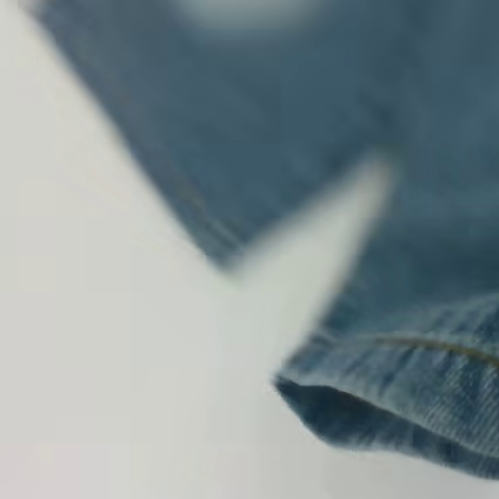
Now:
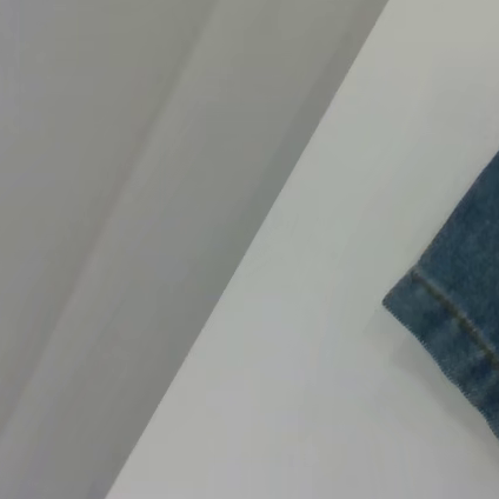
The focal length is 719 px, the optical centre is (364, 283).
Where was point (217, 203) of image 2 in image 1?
out of view
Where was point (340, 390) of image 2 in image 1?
[66, 160]
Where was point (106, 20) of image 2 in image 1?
out of view
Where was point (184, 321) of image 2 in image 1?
out of view
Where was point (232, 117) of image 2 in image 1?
out of view
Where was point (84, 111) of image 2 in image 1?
out of view
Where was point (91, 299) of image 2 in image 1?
out of view
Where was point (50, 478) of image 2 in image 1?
out of view
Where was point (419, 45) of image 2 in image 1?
out of view
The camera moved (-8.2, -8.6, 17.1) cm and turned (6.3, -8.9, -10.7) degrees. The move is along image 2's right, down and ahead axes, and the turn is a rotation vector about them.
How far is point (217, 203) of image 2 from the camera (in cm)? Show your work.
In image 1: out of view, so can't triangulate
Estimated depth ~ 32.5 cm
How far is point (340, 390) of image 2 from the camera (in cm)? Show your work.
In image 1: (66, 160)
Lens distortion: small
Corrected for the turn = (66, 160) rotated by (-6.3, 8.9, 10.7) degrees = (212, 204)
Parallax in y = 204 - 390 = -186 px
Pixels from centre = 204 - 283 = -79 px
Depth = (focal length * move down - pixels from centre * move ahead) / parallax = (719 * (-8.6) - (-79) * 17.1) / (-186) = (-6183.4 - (-1350.9)) / (-186) = -4832.5 / (-186) = 26.0 cm
